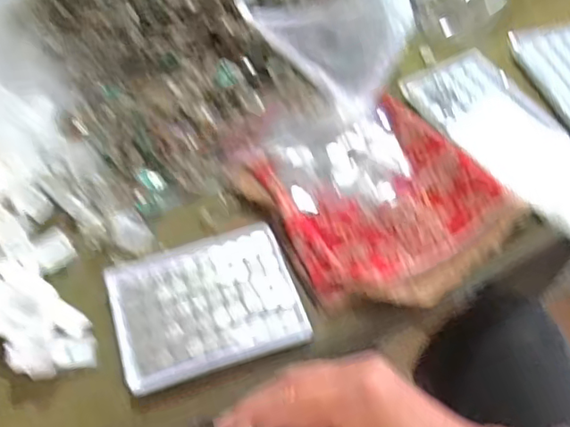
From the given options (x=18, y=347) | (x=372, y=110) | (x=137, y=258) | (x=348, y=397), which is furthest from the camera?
(x=372, y=110)

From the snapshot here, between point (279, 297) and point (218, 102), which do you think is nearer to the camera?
point (279, 297)

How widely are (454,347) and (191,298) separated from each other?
254 mm

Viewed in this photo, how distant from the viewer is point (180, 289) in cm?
43.1

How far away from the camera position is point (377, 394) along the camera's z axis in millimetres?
304

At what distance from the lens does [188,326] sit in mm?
417

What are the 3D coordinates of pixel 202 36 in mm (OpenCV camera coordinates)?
(-75, -161, 535)

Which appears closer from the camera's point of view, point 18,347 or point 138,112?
point 18,347

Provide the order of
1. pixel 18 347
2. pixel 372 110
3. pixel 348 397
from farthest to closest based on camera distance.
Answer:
1. pixel 372 110
2. pixel 18 347
3. pixel 348 397

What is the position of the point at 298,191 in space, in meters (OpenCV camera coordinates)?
(0.011, -0.018, 0.474)

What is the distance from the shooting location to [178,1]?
0.543 metres

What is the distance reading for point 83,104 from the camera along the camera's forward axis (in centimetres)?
50.6

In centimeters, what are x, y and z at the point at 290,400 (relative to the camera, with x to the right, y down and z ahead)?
(0.3, 9.9, 31.2)

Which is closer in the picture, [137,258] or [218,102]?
[137,258]

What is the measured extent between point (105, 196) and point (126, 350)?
0.447 feet

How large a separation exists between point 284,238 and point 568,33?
0.370m

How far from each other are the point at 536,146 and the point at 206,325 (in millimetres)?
321

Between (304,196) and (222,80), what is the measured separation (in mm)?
133

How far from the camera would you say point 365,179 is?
1.580ft

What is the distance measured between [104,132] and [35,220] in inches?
3.55

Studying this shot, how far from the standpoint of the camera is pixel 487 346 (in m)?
0.514

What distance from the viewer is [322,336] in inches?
16.53

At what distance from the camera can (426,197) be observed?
18.62 inches
